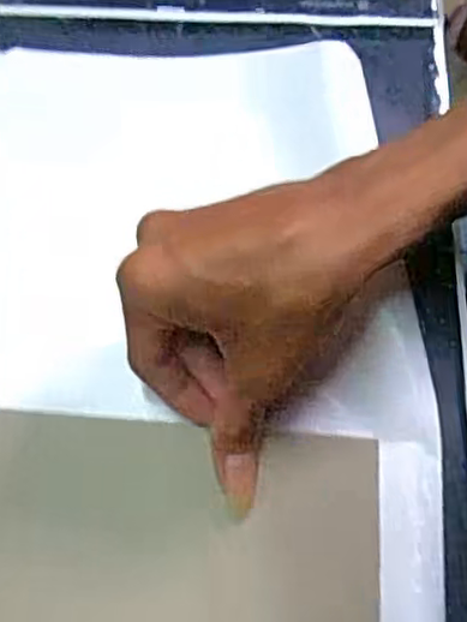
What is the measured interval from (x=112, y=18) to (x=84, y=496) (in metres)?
0.260

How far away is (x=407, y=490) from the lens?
34.1cm

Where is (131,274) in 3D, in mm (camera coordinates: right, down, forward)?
(-39, -15, 290)

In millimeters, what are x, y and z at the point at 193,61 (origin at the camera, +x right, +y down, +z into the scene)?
(-22, -136, 393)

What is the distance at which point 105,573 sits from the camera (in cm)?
32.6

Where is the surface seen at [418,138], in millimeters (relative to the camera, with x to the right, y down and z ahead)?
(75, -71, 300)

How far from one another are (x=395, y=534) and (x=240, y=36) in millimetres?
270

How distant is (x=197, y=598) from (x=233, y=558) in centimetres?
2.1

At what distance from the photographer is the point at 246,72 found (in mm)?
384

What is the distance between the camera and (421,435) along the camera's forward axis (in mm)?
342

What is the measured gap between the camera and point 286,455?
1.114 feet

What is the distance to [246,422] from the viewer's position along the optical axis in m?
0.324

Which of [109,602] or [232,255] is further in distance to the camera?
[109,602]

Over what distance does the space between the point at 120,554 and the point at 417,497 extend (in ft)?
0.416

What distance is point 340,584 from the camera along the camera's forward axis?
331 millimetres

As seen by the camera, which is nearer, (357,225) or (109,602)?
(357,225)

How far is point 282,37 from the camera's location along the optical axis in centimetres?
41.6

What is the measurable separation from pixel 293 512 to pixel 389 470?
45 mm

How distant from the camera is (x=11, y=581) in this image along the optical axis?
32.3 centimetres

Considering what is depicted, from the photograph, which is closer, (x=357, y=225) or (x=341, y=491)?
(x=357, y=225)

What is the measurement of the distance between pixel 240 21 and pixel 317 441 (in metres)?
0.236
